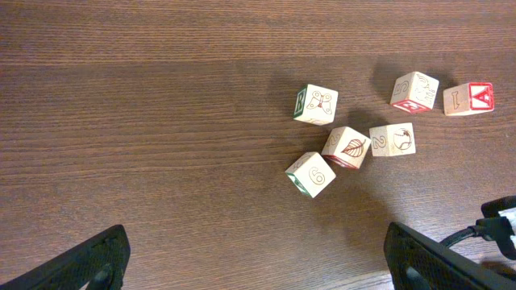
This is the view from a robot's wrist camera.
### From this vantage point, how far off is the pale shell block at <344, 150>? No need to be exact.
Somewhere near 24 cm.

### To grasp the pale shell block at <344, 150>, what opening width is needed? No need to be exact.
Roughly 4 cm.

